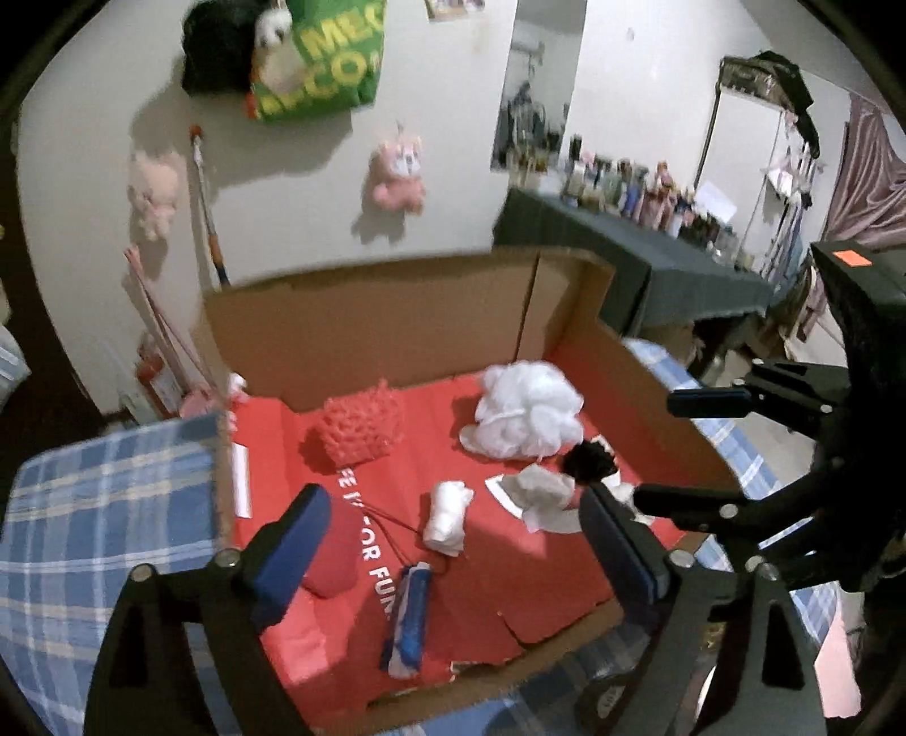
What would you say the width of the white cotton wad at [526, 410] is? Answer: 8.8 cm
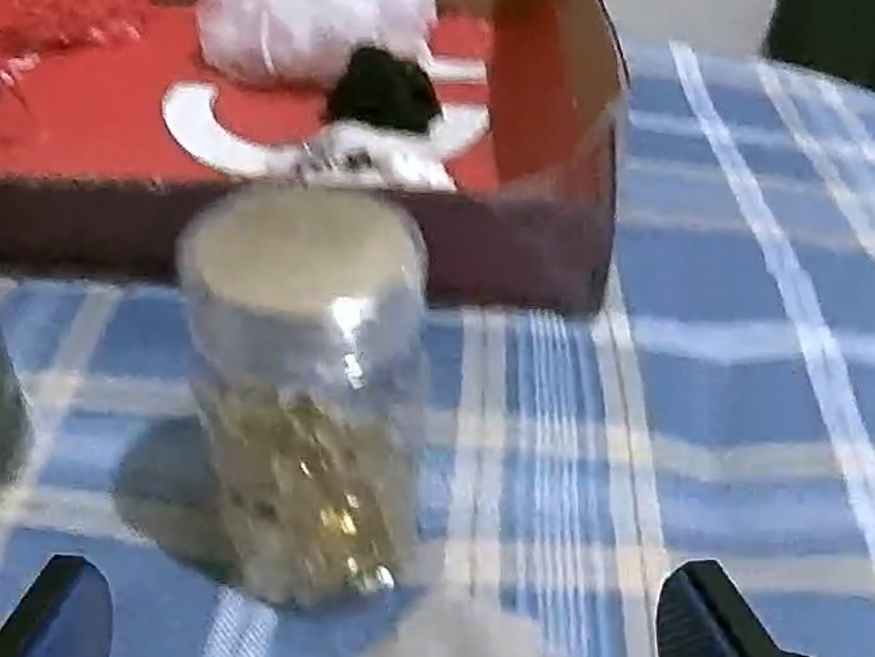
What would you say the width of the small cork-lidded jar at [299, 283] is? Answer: 3.9 cm
